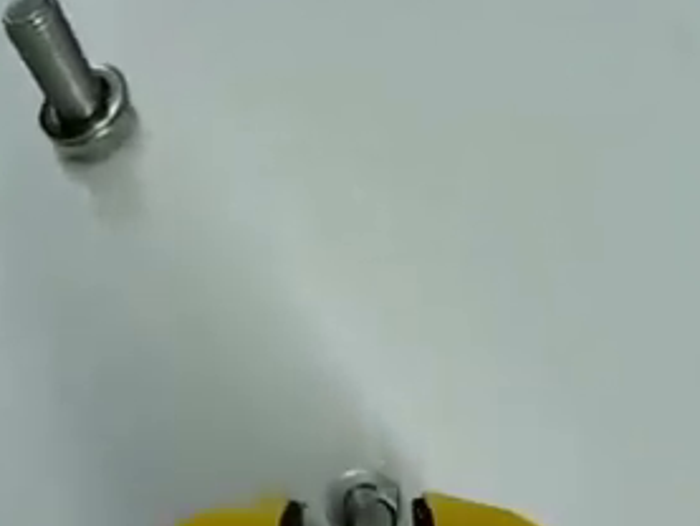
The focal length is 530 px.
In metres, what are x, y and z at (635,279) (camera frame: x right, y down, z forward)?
(0.100, 0.006, 0.168)

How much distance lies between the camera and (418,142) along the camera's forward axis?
0.618 feet

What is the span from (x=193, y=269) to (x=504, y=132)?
0.400 feet

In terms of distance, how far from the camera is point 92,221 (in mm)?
175

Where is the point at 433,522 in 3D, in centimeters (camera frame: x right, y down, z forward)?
(1.7, 5.1, 9.6)

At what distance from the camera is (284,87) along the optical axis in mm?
198

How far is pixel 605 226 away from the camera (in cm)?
17.6

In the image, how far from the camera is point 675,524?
13.5 cm

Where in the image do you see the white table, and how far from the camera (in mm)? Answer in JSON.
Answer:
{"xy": [549, 115], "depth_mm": 195}

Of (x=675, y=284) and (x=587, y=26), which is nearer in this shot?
(x=675, y=284)

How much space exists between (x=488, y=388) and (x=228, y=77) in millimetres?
151

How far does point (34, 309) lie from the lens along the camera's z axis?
0.16 meters

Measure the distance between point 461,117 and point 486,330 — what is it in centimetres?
8.2

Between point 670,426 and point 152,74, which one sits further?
point 152,74

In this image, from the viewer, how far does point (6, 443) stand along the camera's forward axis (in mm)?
143

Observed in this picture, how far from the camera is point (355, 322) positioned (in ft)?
0.53

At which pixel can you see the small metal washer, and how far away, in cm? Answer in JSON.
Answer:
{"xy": [365, 512], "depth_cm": 13.9}

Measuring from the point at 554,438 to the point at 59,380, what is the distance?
15.7cm
